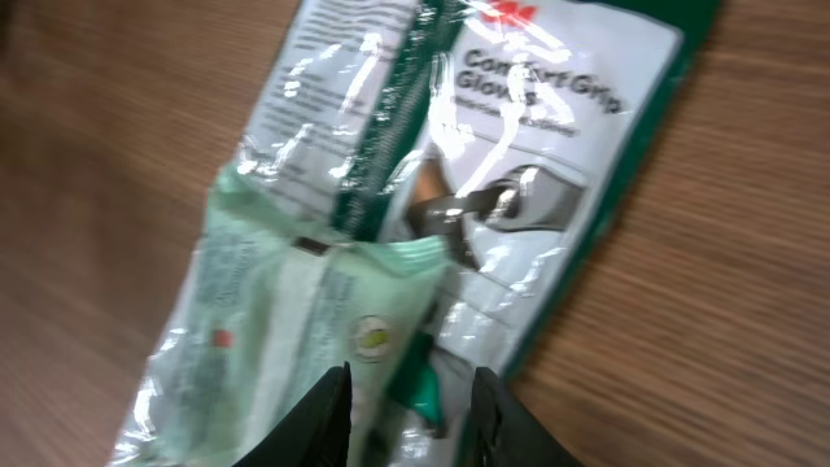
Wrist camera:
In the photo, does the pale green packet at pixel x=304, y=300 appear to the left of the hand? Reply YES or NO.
YES
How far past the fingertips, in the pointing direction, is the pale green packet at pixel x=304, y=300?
2.5 centimetres
